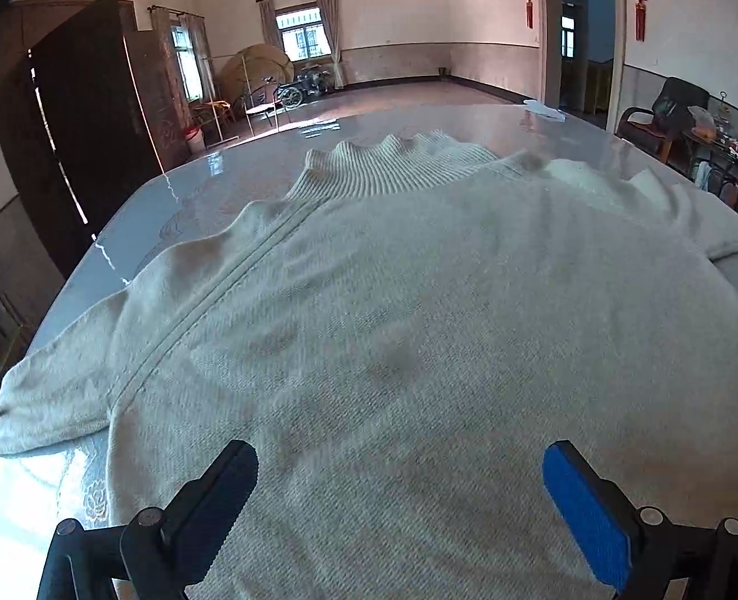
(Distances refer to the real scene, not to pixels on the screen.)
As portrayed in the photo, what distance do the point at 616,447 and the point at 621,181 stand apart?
0.32 meters

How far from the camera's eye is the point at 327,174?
36.7cm

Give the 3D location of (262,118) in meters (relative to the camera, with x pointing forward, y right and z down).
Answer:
(4.807, -1.730, -2.907)

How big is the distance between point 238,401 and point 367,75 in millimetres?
7512

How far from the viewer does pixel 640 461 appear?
0.365ft

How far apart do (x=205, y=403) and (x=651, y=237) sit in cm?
36.4

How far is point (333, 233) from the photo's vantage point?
0.28 m

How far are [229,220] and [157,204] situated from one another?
23.5 centimetres

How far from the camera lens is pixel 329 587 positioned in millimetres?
99

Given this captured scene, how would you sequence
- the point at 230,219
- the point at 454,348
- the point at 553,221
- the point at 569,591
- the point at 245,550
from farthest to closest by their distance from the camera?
the point at 230,219
the point at 553,221
the point at 454,348
the point at 245,550
the point at 569,591

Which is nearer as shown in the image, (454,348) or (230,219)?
(454,348)

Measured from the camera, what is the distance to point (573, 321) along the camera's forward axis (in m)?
0.18

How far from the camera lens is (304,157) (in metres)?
0.47

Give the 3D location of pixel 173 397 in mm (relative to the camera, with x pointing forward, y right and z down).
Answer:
(178, -119, 54)

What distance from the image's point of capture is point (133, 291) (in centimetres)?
26.9

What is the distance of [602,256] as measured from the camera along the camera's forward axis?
0.707 feet

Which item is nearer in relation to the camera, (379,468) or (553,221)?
(379,468)

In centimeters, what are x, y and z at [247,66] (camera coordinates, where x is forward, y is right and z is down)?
(498.8, -227.5, -429.8)

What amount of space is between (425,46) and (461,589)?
25.721 ft

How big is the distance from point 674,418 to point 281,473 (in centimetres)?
20.3

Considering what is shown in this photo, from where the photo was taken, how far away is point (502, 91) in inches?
189.88

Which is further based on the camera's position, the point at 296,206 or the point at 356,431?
the point at 296,206

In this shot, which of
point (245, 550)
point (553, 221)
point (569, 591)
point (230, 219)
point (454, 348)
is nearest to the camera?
point (569, 591)
